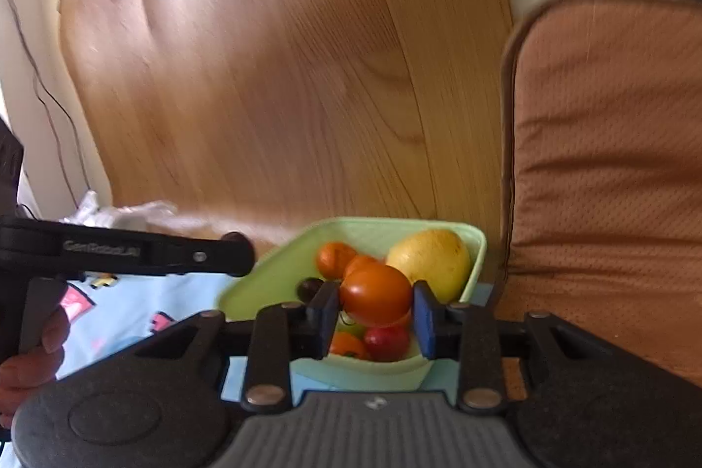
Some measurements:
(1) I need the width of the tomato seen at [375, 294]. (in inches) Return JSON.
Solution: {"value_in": 1.0}
